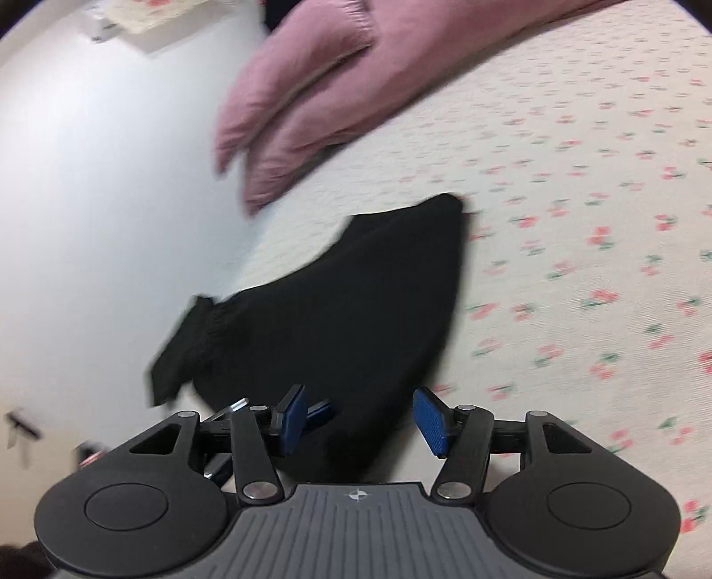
Query: Tell me the distance from the viewpoint to the surface at (x=479, y=71). [centimetres]
Result: approximately 42.3 cm
Query: Is the surface at (x=408, y=269) out past 10 cm from the camera?
Result: yes
Query: i need the depth for the surface at (x=491, y=112)
[centimetres]
Result: approximately 32.4 cm
Query: closest to cam between the surface at (x=135, y=488) and the surface at (x=307, y=303)?
Result: the surface at (x=135, y=488)
Query: Report the depth value at the surface at (x=486, y=194). [centimetres]
Result: approximately 25.7 cm
Query: distance from camera to the surface at (x=348, y=178) (centimetres)?
Result: approximately 55.9 cm
Query: How distant is the surface at (x=408, y=269) from the surface at (x=348, y=178) (centimetres)?
Result: approximately 37.1 cm
Query: distance the surface at (x=307, y=303) and the surface at (x=486, y=194)
[centimetres]
Result: approximately 20.4 cm
